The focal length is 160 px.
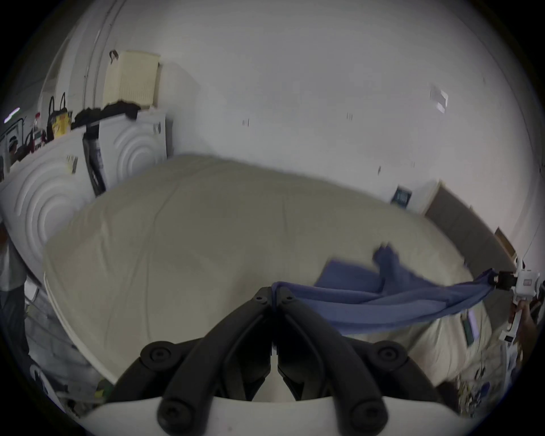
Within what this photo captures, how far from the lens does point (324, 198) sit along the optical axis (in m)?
0.747

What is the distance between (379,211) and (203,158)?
110.6 cm

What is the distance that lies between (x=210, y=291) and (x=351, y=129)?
3.685 feet

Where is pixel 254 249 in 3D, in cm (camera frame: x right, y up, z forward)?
(-4.9, -8.2, 41.9)

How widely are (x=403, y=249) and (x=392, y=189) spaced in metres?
0.727

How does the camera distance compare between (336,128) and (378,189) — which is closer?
(336,128)

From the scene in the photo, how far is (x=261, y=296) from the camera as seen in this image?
95 mm

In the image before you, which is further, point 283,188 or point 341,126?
point 341,126

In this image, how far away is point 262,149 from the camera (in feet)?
3.407

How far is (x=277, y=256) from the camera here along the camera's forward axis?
41.3 centimetres

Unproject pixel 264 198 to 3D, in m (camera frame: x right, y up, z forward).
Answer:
(-0.032, 0.081, 0.644)

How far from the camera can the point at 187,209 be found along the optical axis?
1.629 ft

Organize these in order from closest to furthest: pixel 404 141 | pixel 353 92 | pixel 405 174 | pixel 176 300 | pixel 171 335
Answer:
1. pixel 171 335
2. pixel 176 300
3. pixel 353 92
4. pixel 404 141
5. pixel 405 174

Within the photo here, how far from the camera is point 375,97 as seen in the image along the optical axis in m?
0.702

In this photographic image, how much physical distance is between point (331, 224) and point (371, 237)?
17.8cm

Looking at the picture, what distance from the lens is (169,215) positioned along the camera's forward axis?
45.8 cm

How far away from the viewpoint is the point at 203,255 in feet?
1.215

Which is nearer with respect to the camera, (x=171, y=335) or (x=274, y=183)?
(x=171, y=335)

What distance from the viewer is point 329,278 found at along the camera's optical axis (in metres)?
0.375

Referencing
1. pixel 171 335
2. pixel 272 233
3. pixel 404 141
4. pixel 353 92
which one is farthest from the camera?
pixel 404 141

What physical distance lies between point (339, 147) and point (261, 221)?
80.0 centimetres

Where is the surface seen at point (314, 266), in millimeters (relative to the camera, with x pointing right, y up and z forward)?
(109, -126, 406)

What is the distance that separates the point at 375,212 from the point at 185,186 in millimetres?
938
